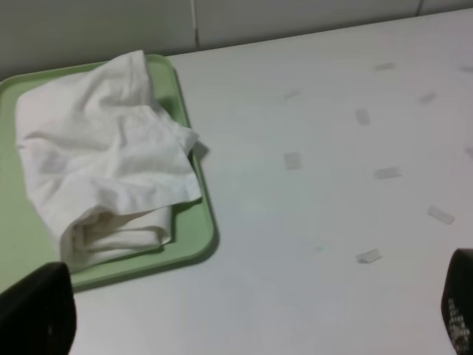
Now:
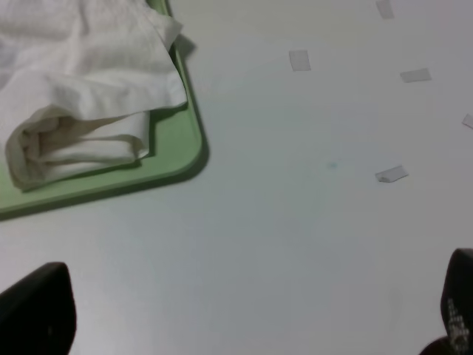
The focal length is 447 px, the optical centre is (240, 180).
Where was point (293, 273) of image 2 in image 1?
[289, 342]
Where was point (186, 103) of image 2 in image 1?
[201, 198]
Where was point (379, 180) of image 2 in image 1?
[358, 261]
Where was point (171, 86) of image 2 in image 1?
[189, 184]
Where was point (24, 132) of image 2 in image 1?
[74, 226]
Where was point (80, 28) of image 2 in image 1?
[119, 141]
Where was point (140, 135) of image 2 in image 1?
[164, 226]
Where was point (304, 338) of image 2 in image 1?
out of view
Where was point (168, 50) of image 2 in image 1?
[187, 156]
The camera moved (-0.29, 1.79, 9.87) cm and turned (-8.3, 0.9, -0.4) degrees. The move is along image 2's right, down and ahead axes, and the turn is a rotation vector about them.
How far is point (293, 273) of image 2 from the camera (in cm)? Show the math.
Same point in image 1: (289, 342)
Lens distortion: small
With the camera's turn undone = (289, 342) rotated by (8.3, -0.9, 0.4) degrees = (279, 272)
Parallax in x = 279 − 293 = -14 px
Pixels from centre = 279 − 240 = 39 px
Depth = (focal length × move right − pixels from centre × move ahead) / parallax = (447 × (-0.29) − 39 × 9.87) / (-14) = (-129.63 − 384.93) / (-14) = -514.56 / (-14) = 36.8 cm
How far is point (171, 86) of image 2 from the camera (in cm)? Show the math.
Same point in image 1: (189, 184)
Lens distortion: small
With the camera's turn undone = (189, 184) rotated by (8.3, -0.9, 0.4) degrees = (182, 118)
Parallax in y = 118 − 86 = 32 px
Pixels from centre = 118 − 180 = -62 px
Depth = (focal length × move down − pixels from centre × move ahead) / parallax = (447 × 1.79 − (-62) × 9.87) / 32 = (800.13 − (-611.94)) / 32 = 1412.07 / 32 = 44.1 cm
